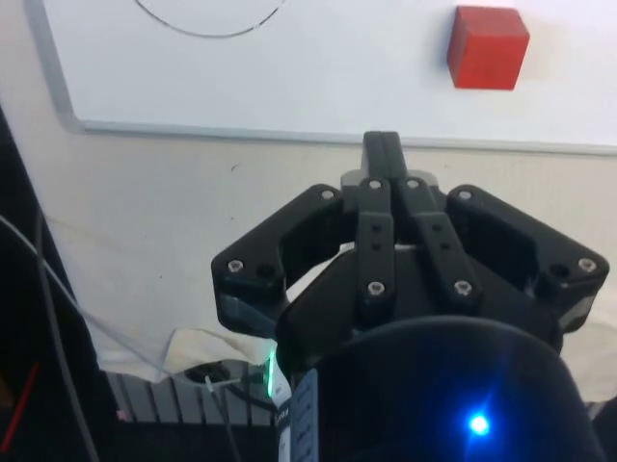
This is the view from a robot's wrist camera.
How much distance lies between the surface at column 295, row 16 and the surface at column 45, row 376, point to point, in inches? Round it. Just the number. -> 35
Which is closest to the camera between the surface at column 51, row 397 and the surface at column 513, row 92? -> surface at column 513, row 92
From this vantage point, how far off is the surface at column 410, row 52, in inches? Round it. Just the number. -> 21
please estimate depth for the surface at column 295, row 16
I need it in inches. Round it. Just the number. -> 20
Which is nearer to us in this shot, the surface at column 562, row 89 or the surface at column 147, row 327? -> surface at column 562, row 89
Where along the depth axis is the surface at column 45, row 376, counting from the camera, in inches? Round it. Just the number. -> 44
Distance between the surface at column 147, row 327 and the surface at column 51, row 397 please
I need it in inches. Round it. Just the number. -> 15
